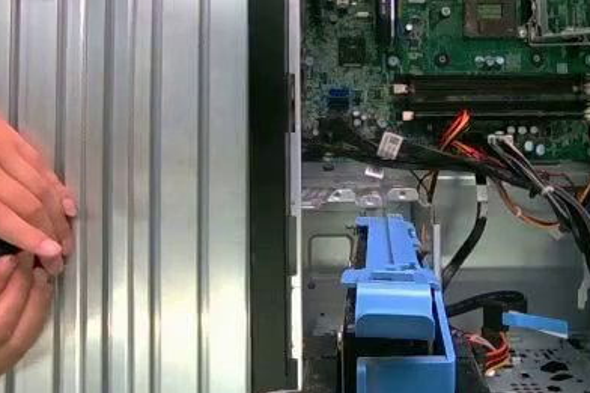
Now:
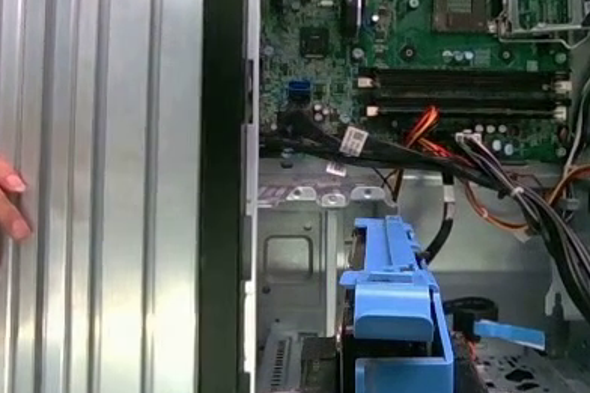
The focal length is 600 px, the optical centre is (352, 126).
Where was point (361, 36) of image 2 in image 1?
[396, 45]
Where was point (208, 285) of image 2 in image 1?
[258, 279]
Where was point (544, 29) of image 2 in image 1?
[573, 32]
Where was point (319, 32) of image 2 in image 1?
[356, 42]
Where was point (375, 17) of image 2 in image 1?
[409, 26]
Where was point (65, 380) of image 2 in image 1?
[129, 366]
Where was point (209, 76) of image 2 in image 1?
[255, 89]
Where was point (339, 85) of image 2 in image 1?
[376, 91]
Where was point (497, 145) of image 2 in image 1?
[529, 145]
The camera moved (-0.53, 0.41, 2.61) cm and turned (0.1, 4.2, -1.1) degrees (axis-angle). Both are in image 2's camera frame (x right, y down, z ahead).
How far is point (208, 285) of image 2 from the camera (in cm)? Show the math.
Same point in image 1: (258, 279)
Lens distortion: small
Corrected for the turn = (258, 279) rotated by (-0.1, -4.2, 1.1) degrees = (209, 280)
Disparity in y = 280 - 285 = -5 px, too small to triangulate
Depth: about 28.2 cm
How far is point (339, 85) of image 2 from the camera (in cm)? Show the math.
Same point in image 1: (376, 91)
Lens distortion: small
Corrected for the turn = (376, 91) rotated by (-0.1, -4.2, 1.1) degrees = (333, 92)
Disparity in y = 92 - 85 = 7 px, too small to triangulate
Depth: about 44.7 cm
